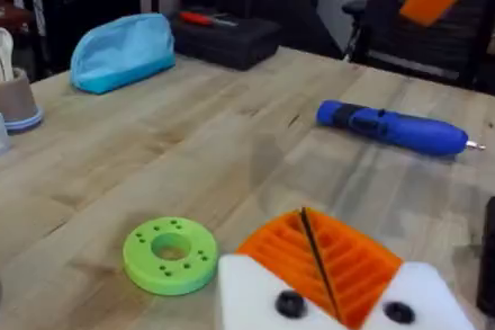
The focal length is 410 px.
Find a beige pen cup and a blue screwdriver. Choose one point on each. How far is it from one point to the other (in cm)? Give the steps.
Beige pen cup: pixel (11, 99), depth ≈ 54.7 cm
Blue screwdriver: pixel (425, 135), depth ≈ 56.4 cm
Offset across the image ≈ 56.4 cm
Depth offset = 56.4 - 54.7 = 1.7 cm
Straight-line distance = sqrt(offset across the image^2 + depth offset^2) = sqrt(56.4^2 + 1.7^2) = 56.4 cm
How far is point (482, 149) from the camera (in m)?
0.607
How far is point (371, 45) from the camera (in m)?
1.606
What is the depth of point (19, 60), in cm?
269.3
